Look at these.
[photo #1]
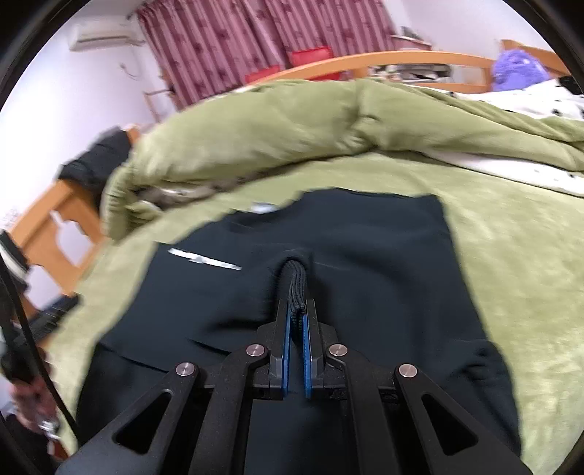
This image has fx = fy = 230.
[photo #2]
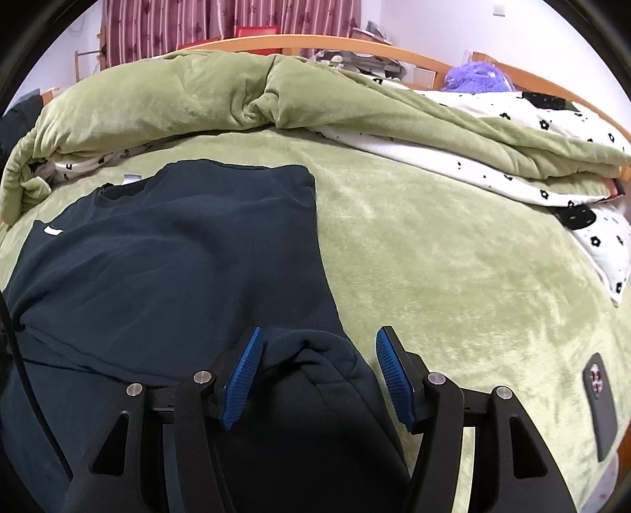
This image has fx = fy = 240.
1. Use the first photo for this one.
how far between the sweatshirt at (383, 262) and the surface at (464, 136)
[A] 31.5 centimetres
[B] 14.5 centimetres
A
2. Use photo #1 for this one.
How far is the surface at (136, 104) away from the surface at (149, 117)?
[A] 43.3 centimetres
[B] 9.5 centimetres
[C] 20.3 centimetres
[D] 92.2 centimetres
C
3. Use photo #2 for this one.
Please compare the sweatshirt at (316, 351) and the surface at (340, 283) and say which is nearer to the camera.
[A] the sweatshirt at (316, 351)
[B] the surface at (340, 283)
A
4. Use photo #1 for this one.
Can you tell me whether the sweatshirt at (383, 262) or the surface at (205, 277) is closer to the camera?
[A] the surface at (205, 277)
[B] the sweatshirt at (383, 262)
B
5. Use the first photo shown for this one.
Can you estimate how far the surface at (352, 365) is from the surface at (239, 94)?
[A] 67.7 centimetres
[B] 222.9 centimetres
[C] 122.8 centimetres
A
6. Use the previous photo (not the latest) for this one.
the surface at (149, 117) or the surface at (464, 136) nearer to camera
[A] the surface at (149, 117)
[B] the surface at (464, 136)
B
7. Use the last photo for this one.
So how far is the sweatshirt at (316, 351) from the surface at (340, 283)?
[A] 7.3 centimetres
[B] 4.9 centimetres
A
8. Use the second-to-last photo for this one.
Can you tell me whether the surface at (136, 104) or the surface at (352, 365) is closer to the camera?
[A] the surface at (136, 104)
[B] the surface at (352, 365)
B
